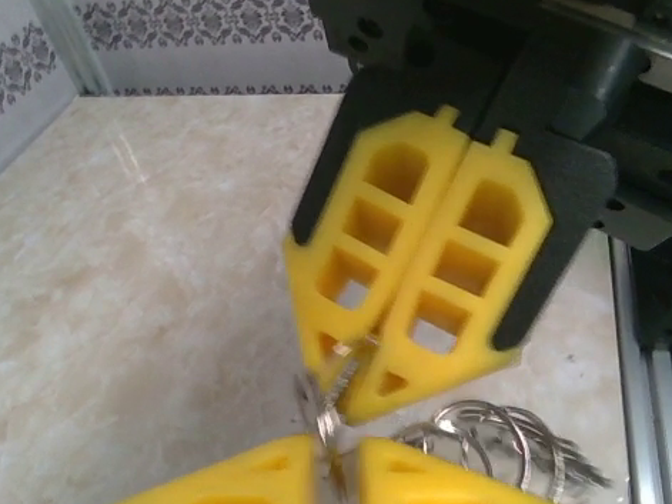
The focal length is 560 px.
### Which is more close to camera, pixel (611, 426) or pixel (6, 162)? Reply in plain English.
Pixel (611, 426), by the look of it.

### Tell me how far into the scene pixel (24, 487) sits, measured from the camera. Reply in plain English.
Roughly 15.5 inches from the viewpoint.

### What depth would a depth sensor at the camera report for pixel (485, 70)? Reply in plain English.
4.2 inches from the camera.

### How far back is pixel (96, 441) relative to pixel (353, 133), as seen by the camera? Reply in plain English.
By about 11.8 inches.

### distance camera pixel (664, 10)
Reply in plain English.
It's about 3.9 inches away.

### Estimate how far pixel (24, 487) lies from pixel (664, 10) in the physical scene. Reply in plain English.
Roughly 18.1 inches.

